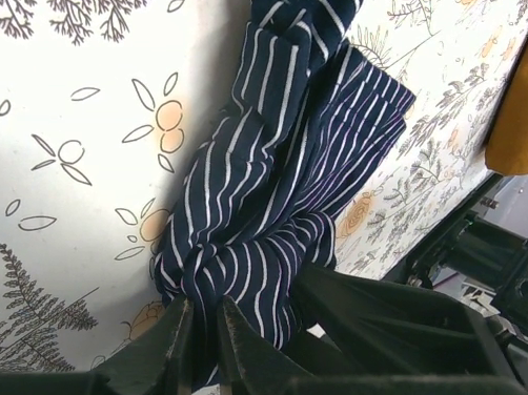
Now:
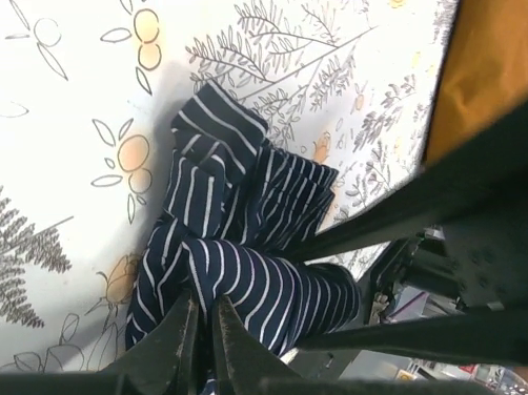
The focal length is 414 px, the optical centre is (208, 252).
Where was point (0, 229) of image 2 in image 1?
[35, 311]
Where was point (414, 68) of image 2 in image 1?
[486, 57]
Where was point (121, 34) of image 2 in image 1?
[143, 131]
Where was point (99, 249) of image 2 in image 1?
[123, 305]
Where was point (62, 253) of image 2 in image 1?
[89, 316]
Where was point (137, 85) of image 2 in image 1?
[159, 169]
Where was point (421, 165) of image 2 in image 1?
[481, 149]
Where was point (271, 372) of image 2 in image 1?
on the gripper
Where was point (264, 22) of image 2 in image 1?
hidden
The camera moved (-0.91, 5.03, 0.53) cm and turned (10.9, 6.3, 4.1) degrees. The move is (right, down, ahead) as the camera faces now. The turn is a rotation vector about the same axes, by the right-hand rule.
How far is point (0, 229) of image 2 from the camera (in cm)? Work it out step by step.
In image 1: (35, 311)
Lens distortion: small
Without the rotation = (35, 311) rotated by (-10.9, -6.3, -4.1) degrees = (-24, 416)
Shift in y = 416 - 229 = 187 px
Pixels from centre = 416 - 252 = 164 px
Depth = (focal length * move down - pixels from centre * move ahead) / shift = (414 * 5.03 - 164 * 0.53) / 187 = (2082.42 - 86.92) / 187 = 1995.5 / 187 = 10.7 cm
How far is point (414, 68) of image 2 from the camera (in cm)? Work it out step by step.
In image 1: (486, 57)
Lens distortion: small
Without the rotation = (486, 57) rotated by (-10.9, -6.3, -4.1) degrees = (399, 140)
Shift in y = 140 - 68 = 72 px
Pixels from centre = 140 - 252 = -112 px
Depth = (focal length * move down - pixels from centre * move ahead) / shift = (414 * 5.03 - (-112) * 0.53) / 72 = (2082.42 - (-59.36)) / 72 = 2141.78 / 72 = 29.7 cm
